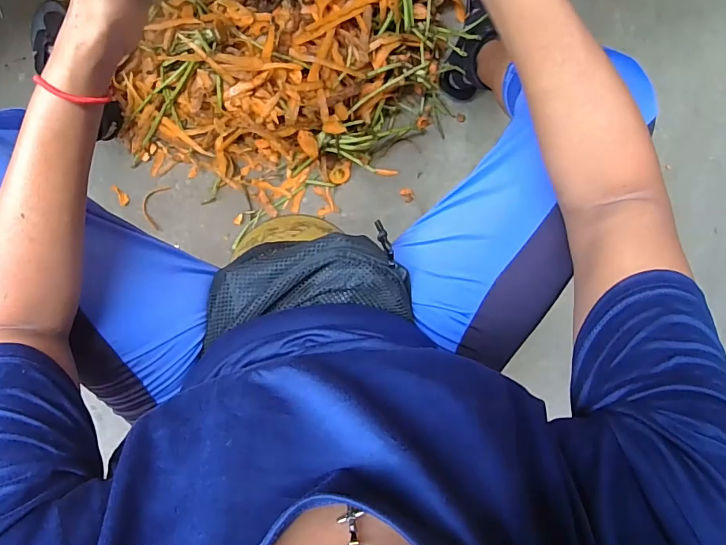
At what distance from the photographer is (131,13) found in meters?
0.24

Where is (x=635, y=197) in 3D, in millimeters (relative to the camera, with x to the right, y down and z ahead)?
(188, -41, 290)

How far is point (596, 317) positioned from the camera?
0.26m

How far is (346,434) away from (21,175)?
9.70 inches

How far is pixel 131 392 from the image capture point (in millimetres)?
402

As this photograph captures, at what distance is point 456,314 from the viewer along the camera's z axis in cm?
44.6

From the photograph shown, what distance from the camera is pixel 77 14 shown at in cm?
21.9

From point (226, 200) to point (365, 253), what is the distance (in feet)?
1.50

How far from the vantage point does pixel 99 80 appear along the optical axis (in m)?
0.25

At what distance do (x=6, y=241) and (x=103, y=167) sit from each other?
1.855 feet

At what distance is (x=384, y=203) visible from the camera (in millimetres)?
864

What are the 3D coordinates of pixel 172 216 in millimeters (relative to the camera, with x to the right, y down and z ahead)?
(-335, -96, 807)

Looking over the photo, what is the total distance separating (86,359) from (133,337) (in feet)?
0.17

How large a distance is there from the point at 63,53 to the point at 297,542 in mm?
293

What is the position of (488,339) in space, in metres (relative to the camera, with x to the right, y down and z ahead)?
(0.123, 0.065, 0.457)

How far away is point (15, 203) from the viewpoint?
244mm

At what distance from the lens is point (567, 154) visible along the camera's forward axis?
303mm

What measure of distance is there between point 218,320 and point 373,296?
0.15m
